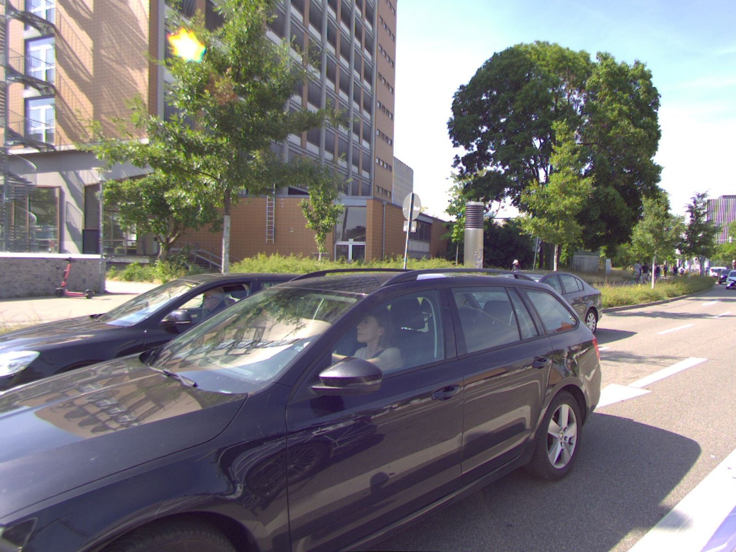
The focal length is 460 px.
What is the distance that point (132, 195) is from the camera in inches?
978

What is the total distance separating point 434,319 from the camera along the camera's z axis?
4.11 m

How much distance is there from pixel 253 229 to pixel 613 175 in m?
25.2

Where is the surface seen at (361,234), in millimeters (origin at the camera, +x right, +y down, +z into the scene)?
(-424, -2856, 32818)

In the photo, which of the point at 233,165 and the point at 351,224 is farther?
the point at 351,224

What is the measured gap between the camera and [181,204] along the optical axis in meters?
8.52

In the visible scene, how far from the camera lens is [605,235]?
3755cm

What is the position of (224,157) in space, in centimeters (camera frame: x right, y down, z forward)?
(-222, -177, 717)

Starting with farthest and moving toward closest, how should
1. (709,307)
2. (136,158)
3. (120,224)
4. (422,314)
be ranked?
(120,224), (709,307), (136,158), (422,314)

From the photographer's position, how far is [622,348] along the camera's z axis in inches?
329

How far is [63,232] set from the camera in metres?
29.7

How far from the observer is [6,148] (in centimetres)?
2808

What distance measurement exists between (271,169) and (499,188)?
130 feet

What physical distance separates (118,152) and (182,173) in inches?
38.7

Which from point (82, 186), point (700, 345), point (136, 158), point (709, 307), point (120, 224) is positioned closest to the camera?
point (136, 158)

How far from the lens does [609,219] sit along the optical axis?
117ft

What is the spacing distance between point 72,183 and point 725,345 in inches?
1314

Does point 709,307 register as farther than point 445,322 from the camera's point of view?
Yes

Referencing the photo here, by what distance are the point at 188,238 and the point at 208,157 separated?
2518cm

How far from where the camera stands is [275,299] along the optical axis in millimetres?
2959

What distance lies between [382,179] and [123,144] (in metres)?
55.7

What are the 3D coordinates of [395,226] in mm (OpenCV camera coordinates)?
(1902, -3193, 30493)

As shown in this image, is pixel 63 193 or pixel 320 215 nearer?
pixel 320 215
